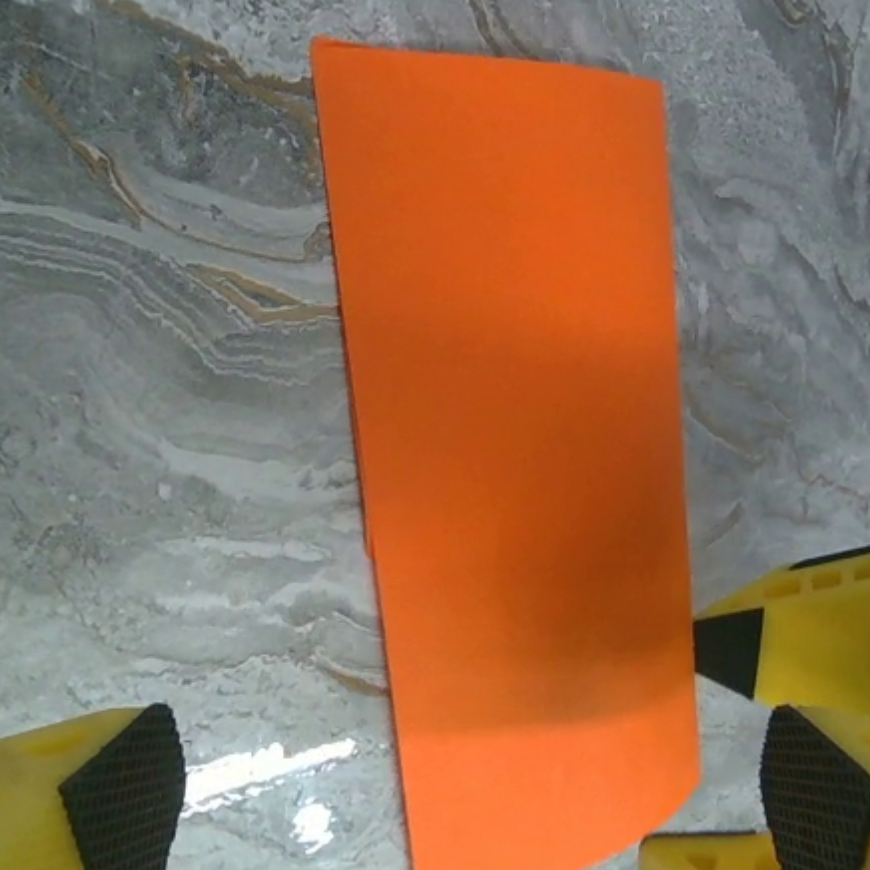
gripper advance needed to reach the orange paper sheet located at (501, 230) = 11.7 cm.
